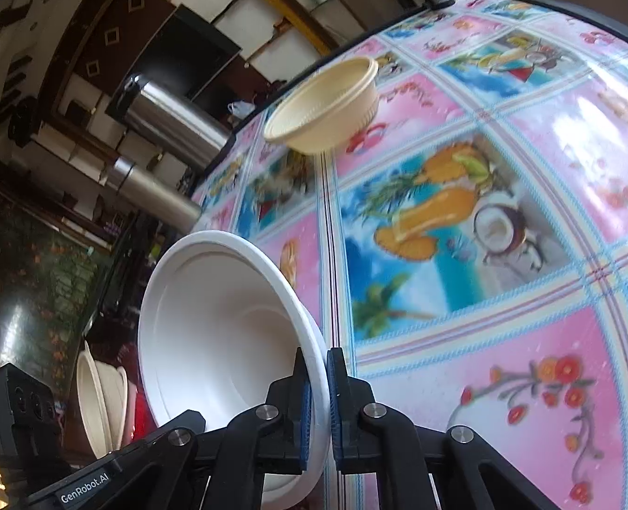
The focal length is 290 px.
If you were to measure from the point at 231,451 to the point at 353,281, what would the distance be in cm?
13.3

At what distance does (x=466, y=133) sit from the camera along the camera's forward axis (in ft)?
0.57

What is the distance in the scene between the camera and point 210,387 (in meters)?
0.17

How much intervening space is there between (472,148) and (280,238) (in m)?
0.18

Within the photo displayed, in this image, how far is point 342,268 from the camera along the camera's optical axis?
189 millimetres

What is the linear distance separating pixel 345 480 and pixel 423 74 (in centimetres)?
35.9

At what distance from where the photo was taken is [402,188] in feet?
0.62

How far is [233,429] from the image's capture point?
6.7 centimetres

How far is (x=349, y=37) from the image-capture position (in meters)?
1.73

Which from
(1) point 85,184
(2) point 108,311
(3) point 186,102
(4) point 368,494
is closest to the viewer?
(4) point 368,494

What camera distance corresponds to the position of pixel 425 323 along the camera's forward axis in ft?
0.44

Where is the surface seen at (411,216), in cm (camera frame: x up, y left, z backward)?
(2.5, -6.1, -17.2)

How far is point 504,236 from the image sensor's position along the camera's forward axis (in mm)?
125

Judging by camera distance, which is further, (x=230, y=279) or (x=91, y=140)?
(x=91, y=140)

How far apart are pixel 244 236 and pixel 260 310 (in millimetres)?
168

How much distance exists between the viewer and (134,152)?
95.17 inches

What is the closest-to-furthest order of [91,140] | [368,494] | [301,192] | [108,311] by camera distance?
[368,494] < [301,192] < [108,311] < [91,140]

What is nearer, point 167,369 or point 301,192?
point 167,369

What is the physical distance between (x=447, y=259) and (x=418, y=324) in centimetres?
3.9

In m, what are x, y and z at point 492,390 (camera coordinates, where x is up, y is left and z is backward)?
(-0.056, -0.077, -0.094)

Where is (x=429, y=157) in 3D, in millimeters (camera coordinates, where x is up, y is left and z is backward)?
(72, -83, -186)

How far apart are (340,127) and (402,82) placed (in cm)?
11.3

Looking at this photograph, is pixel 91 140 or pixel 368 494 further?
pixel 91 140
